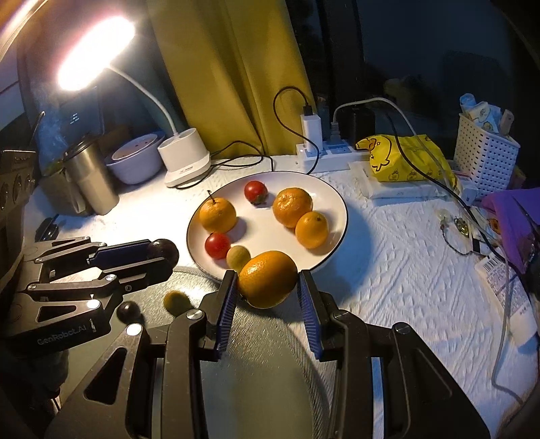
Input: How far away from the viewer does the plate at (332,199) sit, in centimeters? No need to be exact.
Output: 23 centimeters
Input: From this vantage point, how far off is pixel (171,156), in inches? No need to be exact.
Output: 15 inches
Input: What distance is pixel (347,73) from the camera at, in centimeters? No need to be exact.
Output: 29 centimeters
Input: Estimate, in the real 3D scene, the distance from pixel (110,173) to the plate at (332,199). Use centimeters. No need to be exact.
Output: 43 centimeters
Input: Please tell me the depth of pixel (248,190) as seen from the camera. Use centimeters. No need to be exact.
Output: 27 centimeters
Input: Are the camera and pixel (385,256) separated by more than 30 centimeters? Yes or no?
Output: no
